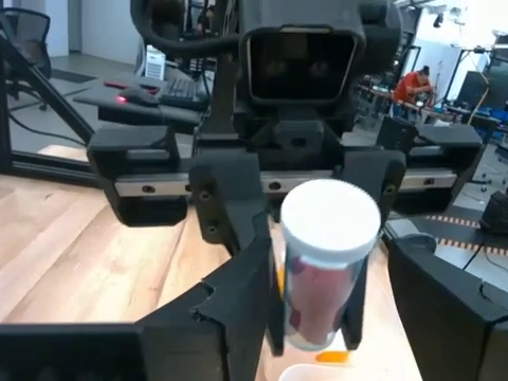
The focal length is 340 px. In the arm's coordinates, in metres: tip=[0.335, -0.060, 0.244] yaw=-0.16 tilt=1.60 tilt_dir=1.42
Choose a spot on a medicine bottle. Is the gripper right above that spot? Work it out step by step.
Medicine bottle: pixel (329, 210)
Spot straight below the gripper: (311, 324)
Error right in the image ≈ -0.007 m (measured in the arm's xy plane; from this camera angle, the point appears right of the landing spot)
Error up in the image ≈ -0.011 m (measured in the arm's xy plane; from this camera angle, the point appears above the landing spot)
Image right, in the arm's axes = (cos(yaw), sin(yaw)) = (cos(-0.16), sin(-0.16)) = (0.987, -0.159)
Image up, in the arm's axes = (-sin(yaw), cos(yaw)) = (0.159, 0.987)
Move = error right × image right + error up × image up = -0.007 × (0.987, -0.159) + (-0.011) × (0.159, 0.987) = (-0.009, -0.010) m
Target = tip + move = (0.335, -0.060) + (-0.009, -0.010) = (0.326, -0.070) m
Length of the move = √((-0.009)² + (-0.010)²) = 0.013 m
Lined up (within 0.02 m)? 0.013 < 0.02, so yes
